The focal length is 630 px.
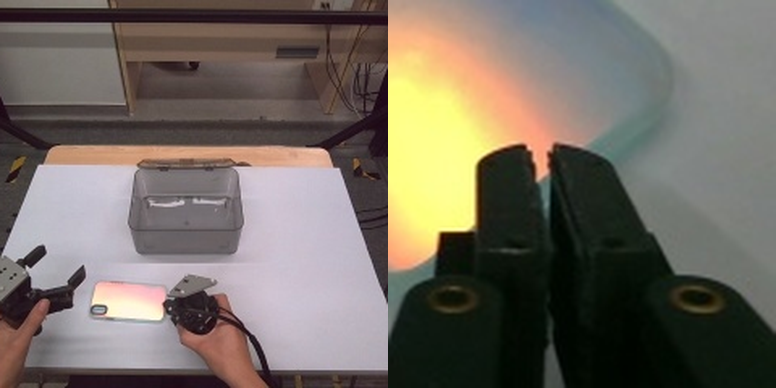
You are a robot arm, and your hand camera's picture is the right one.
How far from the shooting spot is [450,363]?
0.058m

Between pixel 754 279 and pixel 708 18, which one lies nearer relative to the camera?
pixel 754 279

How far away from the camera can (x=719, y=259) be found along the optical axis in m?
0.118

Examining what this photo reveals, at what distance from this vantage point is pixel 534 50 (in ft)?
0.445

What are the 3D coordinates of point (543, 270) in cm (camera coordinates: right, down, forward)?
(-0.5, 0.9, 7.3)

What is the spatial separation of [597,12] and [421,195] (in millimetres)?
61

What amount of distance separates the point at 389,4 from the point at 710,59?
0.073m

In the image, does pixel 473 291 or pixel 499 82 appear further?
pixel 499 82

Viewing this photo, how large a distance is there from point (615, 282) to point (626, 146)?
0.056 m

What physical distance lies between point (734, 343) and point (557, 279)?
0.027m

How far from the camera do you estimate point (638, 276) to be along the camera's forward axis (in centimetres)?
7.4

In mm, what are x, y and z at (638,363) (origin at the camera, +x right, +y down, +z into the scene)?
(6, 19, 74)

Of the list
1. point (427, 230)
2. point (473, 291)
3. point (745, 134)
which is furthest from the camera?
point (745, 134)

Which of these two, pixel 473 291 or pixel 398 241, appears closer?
pixel 473 291

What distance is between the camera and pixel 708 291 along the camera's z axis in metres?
0.072

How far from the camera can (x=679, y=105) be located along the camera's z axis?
0.431ft

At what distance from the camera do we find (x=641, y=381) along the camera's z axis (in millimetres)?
74

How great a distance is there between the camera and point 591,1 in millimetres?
143

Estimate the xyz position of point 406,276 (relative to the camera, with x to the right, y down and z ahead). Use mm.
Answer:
(-30, 14, 106)

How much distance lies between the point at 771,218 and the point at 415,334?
0.260 ft

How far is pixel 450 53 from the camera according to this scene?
0.442 ft

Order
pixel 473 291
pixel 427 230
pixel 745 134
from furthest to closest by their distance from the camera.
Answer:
pixel 745 134
pixel 427 230
pixel 473 291
